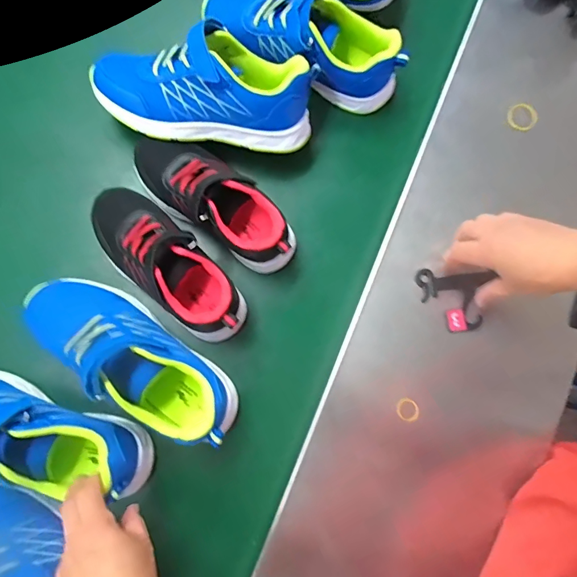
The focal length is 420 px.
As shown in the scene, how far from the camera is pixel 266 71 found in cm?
47.1

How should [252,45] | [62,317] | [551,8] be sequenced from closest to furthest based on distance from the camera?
[62,317] → [252,45] → [551,8]

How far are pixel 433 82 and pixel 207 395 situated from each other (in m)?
0.453

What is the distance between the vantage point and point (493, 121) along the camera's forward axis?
50.8 centimetres

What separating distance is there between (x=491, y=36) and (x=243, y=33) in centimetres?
31.3

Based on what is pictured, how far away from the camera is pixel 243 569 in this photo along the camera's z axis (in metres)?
0.430

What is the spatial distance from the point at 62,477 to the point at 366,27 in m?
0.575

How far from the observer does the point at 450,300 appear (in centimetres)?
46.4

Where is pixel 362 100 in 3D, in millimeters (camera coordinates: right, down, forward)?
(90, -227, 509)

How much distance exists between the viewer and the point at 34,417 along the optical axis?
383 millimetres

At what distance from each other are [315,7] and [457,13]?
209 mm

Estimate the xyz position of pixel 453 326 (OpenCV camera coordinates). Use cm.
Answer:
(17.9, 4.1, 45.9)

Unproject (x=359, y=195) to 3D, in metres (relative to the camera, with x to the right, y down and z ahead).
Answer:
(0.085, -0.112, 0.506)

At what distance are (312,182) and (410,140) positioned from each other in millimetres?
126

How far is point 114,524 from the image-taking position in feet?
1.087

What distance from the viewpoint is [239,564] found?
1.414ft

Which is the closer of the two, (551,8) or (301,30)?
(301,30)

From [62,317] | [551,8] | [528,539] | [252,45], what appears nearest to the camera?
[528,539]

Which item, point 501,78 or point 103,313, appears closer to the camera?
point 103,313

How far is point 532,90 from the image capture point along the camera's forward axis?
20.50 inches

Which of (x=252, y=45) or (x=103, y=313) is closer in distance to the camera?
(x=103, y=313)

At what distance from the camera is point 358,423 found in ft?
1.469

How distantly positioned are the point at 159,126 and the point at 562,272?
1.352 feet
